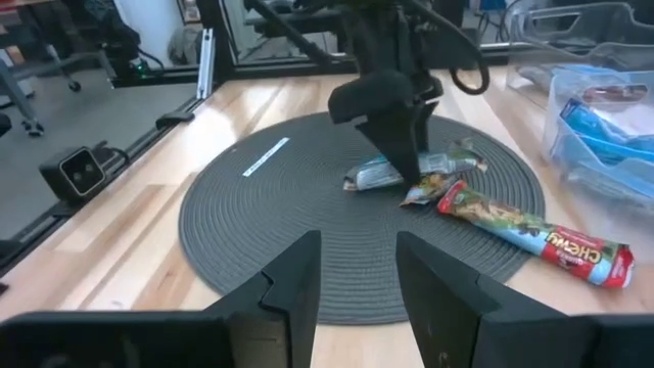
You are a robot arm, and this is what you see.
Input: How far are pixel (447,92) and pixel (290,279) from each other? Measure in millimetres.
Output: Somewhere around 562 mm.
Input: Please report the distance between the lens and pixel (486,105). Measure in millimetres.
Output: That's 503 mm.
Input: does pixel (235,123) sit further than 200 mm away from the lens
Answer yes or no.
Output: Yes.
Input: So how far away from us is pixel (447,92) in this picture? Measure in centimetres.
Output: 56.2 cm from the camera.
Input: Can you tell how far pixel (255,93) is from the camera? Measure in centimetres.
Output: About 65.5 cm.
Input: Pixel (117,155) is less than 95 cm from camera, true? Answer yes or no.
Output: Yes.
